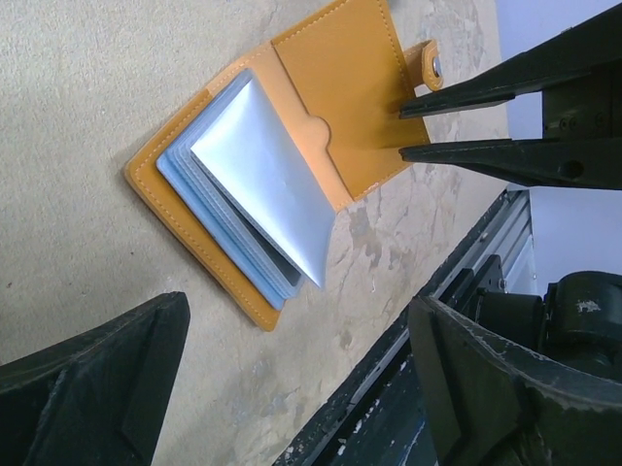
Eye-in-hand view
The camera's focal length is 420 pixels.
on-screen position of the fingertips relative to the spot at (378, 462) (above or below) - Above.
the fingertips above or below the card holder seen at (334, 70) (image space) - Below.
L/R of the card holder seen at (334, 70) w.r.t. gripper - Right.
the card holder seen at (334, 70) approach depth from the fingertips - 11.9 centimeters.
